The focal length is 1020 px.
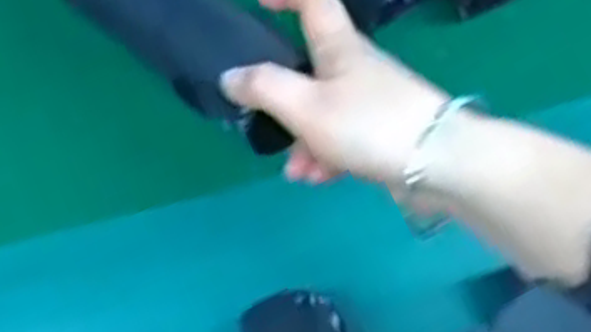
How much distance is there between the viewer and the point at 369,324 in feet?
1.733

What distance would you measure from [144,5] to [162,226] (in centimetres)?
12.6

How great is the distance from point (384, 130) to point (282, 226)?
14.1 cm

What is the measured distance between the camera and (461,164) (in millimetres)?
406

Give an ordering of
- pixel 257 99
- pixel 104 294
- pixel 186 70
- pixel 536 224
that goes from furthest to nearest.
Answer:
pixel 104 294 → pixel 186 70 → pixel 257 99 → pixel 536 224

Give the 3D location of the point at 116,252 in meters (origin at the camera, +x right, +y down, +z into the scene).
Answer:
(-0.100, 0.049, 0.562)

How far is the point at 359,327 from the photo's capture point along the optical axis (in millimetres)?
530

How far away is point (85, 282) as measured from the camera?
0.554m

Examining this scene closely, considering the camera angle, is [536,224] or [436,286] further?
[436,286]

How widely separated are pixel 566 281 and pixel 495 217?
0.114 feet

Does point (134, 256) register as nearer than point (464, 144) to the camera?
No

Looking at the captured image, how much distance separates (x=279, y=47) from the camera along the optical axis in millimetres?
489

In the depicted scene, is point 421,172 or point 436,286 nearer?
point 421,172

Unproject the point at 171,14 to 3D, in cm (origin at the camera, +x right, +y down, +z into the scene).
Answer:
(-6.3, -7.7, 50.6)

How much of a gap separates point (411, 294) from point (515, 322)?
0.161m

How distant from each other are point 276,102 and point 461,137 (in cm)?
8.5

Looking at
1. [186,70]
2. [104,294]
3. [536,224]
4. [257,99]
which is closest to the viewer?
[536,224]

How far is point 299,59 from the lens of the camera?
48.2cm

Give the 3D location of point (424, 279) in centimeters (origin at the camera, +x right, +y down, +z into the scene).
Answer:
(6.3, 5.6, 52.0)

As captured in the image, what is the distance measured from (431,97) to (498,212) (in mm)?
58

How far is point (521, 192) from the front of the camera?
1.293 feet

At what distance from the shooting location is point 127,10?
20.37 inches

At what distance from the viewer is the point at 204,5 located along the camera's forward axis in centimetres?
50.5
